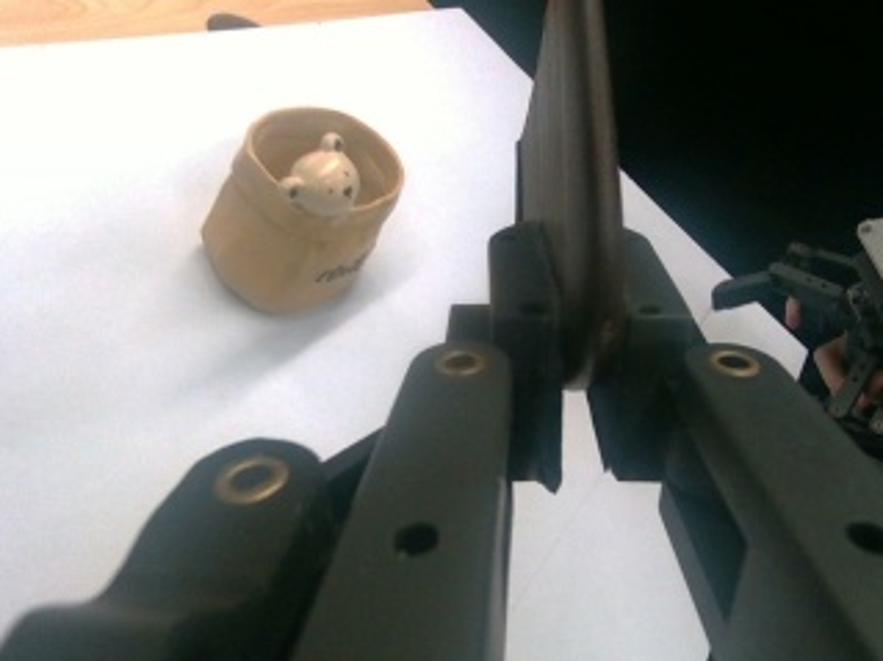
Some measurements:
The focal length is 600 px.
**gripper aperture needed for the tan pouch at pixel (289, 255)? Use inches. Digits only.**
2.8

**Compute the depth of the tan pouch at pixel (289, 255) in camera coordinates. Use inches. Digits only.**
11.0

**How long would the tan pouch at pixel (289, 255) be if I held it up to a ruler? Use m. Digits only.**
0.106

